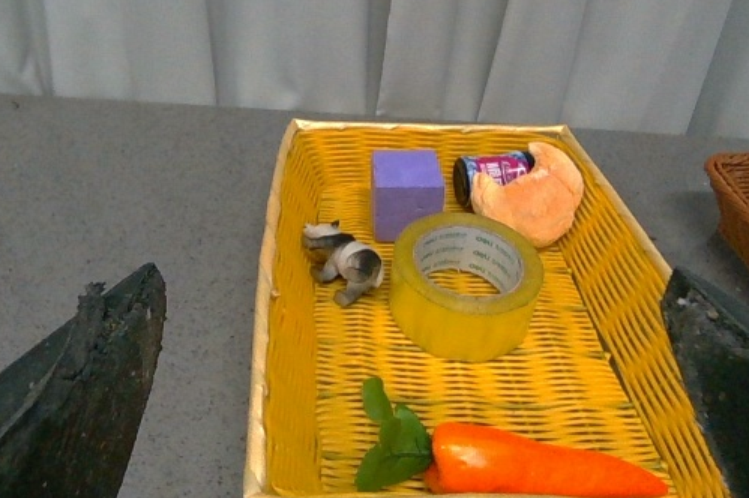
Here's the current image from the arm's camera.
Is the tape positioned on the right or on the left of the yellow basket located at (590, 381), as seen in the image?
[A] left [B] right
[A]
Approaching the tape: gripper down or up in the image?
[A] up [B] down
[B]
